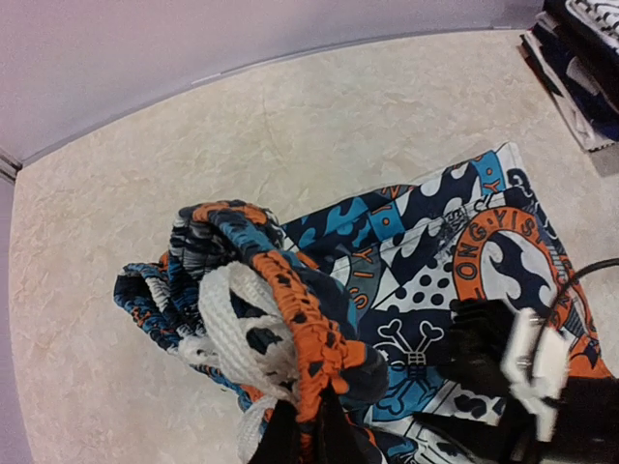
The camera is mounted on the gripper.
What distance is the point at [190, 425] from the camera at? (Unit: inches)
10.5 in
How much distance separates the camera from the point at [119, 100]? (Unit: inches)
15.9 in
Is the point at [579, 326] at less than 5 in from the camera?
Nope
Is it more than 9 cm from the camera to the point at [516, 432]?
Yep
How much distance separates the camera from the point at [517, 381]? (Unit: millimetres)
130 mm
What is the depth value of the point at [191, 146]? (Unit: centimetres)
37.5 cm
